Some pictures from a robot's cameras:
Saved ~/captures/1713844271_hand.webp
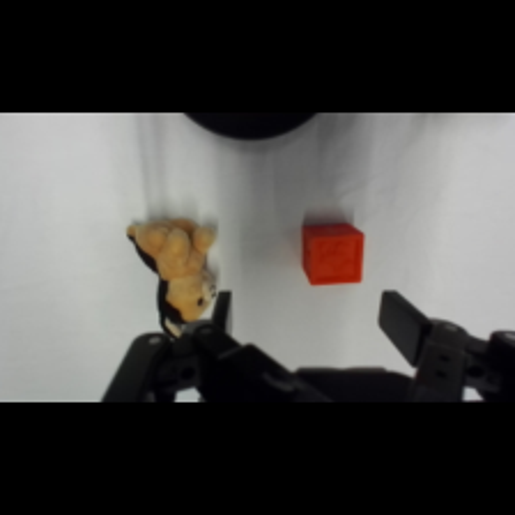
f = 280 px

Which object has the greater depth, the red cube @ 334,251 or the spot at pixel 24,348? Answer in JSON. {"estimate": "spot at pixel 24,348"}
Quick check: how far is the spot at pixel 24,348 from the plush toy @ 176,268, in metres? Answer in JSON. {"estimate_m": 0.286}
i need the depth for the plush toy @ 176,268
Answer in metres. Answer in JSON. {"estimate_m": 0.291}
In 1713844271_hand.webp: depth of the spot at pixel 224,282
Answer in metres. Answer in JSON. {"estimate_m": 0.357}
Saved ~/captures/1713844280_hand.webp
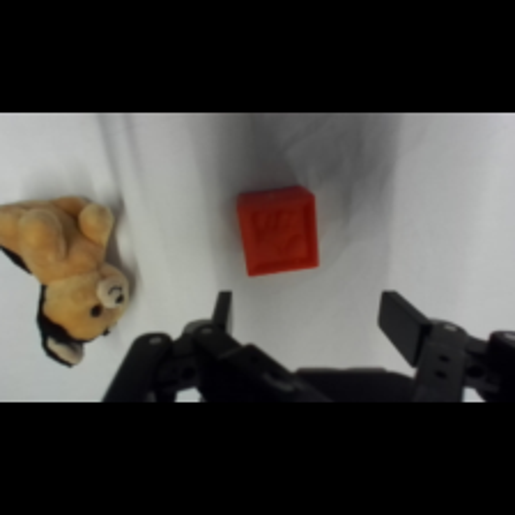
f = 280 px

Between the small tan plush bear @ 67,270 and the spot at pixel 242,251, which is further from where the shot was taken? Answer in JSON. {"estimate": "spot at pixel 242,251"}
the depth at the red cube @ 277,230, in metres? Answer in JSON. {"estimate_m": 0.201}
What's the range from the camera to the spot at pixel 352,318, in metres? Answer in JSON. {"estimate_m": 0.282}
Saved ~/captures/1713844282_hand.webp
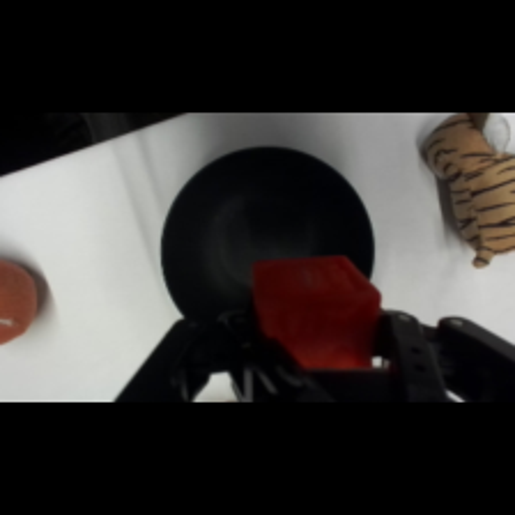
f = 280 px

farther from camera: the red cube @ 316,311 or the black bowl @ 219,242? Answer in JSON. {"estimate": "black bowl"}
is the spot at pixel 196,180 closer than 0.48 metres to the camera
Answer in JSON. {"estimate": true}
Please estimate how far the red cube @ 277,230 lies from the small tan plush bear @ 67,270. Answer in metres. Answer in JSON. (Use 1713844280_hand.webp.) {"estimate_m": 0.159}
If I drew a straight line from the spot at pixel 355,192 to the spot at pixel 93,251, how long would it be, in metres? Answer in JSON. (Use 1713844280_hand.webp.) {"estimate_m": 0.222}
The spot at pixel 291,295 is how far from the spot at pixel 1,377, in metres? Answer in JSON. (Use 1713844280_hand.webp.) {"estimate_m": 0.332}
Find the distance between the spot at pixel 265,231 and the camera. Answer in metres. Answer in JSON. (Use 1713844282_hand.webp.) {"estimate_m": 0.285}
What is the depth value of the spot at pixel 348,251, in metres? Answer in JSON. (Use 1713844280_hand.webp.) {"estimate_m": 0.257}
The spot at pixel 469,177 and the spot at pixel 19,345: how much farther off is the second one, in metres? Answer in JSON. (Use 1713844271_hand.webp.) {"estimate_m": 0.075}
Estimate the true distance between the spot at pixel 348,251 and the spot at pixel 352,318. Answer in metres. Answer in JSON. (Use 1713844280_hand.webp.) {"estimate_m": 0.073}
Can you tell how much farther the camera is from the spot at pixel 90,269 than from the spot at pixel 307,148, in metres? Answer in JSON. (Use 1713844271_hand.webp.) {"estimate_m": 0.047}
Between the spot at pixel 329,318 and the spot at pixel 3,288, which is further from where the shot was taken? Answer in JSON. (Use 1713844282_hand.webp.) {"estimate": "spot at pixel 3,288"}
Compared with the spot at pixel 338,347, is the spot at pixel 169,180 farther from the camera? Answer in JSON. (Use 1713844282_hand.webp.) {"estimate": true}
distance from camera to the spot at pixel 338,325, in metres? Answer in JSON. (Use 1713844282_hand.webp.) {"estimate_m": 0.117}
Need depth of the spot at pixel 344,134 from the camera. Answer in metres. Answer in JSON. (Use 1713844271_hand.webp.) {"estimate_m": 0.301}
